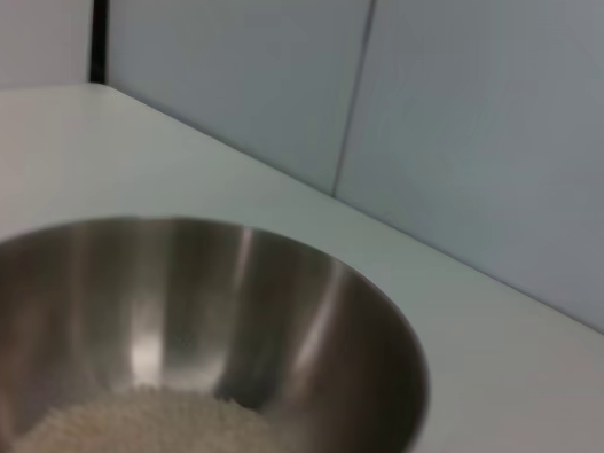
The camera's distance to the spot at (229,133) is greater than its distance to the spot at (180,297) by 353 mm.
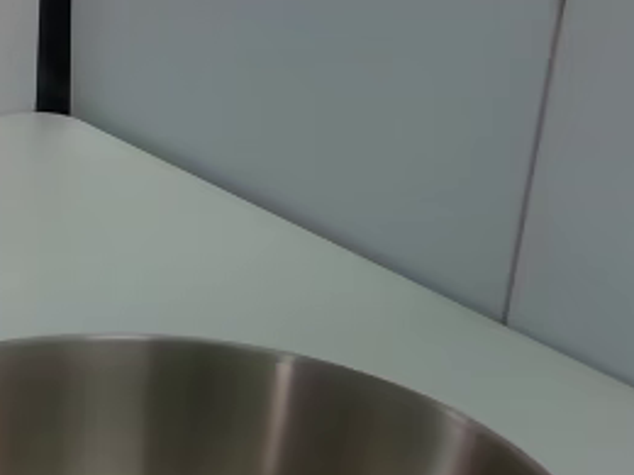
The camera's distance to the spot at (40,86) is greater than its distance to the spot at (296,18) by 168 mm.
